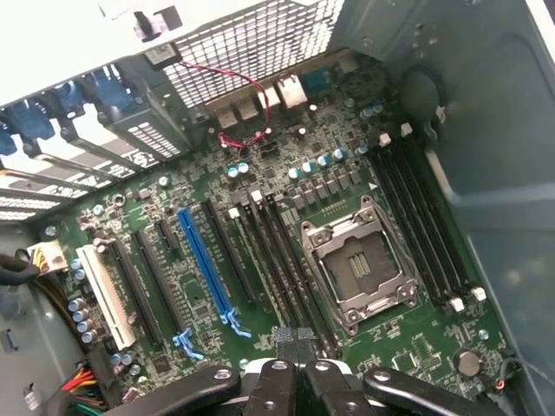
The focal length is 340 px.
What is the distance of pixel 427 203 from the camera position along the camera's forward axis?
0.953ft

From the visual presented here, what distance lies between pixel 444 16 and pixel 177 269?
0.258m

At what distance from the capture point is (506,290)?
26.7cm

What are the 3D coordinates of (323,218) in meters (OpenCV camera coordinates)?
(0.039, 0.006, 0.289)

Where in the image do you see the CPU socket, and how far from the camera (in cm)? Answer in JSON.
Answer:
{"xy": [360, 268], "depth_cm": 28.7}

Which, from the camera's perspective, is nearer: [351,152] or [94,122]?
[94,122]

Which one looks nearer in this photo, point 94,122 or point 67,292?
point 94,122

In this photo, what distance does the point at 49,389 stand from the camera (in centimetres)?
23.2

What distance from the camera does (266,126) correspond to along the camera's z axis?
0.289 metres

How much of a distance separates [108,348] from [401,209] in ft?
0.882

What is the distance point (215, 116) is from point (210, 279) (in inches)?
5.18

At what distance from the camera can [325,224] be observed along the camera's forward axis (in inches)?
11.38

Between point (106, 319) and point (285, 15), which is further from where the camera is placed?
point (106, 319)

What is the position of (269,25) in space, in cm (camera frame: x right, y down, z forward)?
(-0.4, -10.4, 18.8)

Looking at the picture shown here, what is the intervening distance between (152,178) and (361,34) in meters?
0.193

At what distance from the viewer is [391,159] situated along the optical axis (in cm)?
29.3

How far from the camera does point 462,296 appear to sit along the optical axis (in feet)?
0.909

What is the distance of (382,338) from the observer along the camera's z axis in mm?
288
